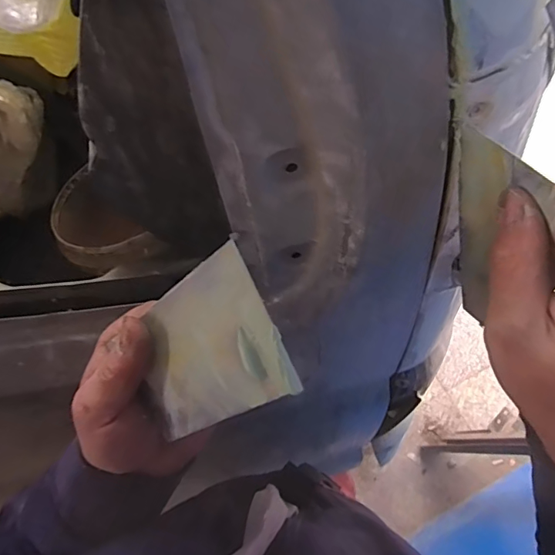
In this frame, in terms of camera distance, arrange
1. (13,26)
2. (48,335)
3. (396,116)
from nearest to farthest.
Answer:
1. (396,116)
2. (48,335)
3. (13,26)

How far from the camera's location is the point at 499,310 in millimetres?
228

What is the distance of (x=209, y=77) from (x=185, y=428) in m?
0.20

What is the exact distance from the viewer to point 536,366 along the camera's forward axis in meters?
0.22

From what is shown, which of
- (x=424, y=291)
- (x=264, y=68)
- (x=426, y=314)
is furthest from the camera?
(x=426, y=314)

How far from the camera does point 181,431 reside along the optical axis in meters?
0.29

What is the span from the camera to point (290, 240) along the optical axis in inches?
12.61

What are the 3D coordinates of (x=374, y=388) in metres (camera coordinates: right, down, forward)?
(0.119, 0.137, 0.583)

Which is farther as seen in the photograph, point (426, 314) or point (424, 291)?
point (426, 314)

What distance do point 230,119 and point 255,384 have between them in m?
0.13

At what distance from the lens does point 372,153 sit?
25.3 centimetres

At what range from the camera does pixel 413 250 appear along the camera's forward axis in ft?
1.11

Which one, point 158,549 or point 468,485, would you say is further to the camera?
point 468,485

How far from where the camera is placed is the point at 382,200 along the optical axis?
0.28m

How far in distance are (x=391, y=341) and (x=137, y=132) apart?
29.6 cm

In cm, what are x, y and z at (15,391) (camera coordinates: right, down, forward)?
(-18.9, 8.2, 34.1)

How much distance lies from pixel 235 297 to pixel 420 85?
135mm

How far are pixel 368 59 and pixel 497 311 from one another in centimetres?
13.2

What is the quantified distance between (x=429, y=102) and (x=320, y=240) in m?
0.12

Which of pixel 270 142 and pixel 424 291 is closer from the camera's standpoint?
pixel 270 142

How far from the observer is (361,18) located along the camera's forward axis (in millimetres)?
196

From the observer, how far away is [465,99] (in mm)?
244

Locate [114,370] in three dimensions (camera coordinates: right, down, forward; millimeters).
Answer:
(-93, 53, 270)
